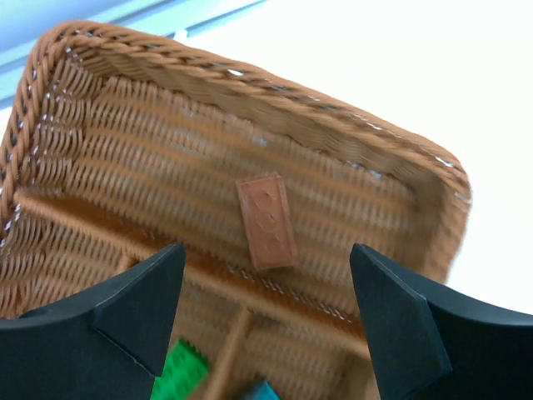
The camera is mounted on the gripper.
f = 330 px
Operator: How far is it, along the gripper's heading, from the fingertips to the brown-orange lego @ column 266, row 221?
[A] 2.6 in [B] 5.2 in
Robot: [A] 2.6 in
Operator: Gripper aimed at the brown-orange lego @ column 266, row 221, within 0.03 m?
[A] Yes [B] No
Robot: [B] No
